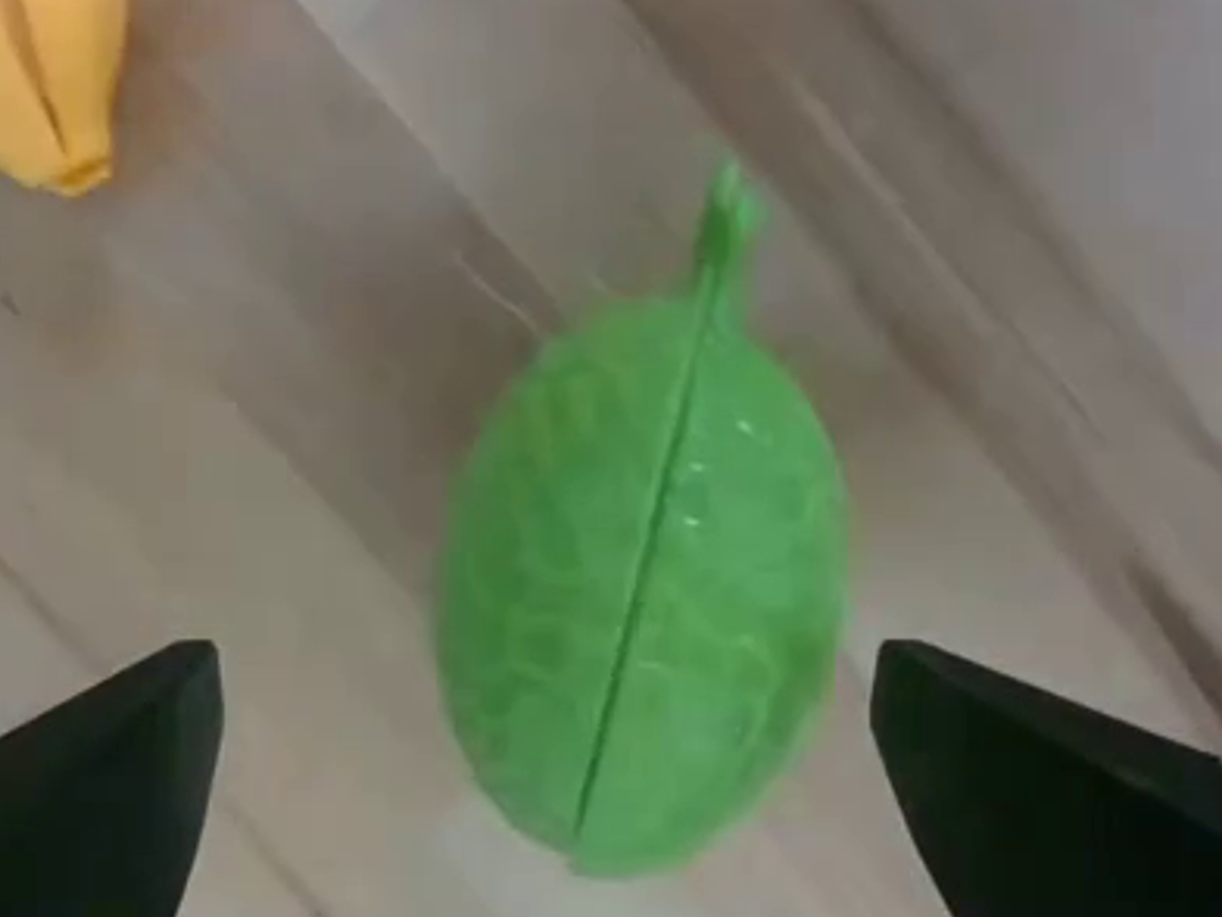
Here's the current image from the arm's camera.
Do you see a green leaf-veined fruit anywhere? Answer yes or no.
Yes

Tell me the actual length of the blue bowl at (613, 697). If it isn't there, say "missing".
missing

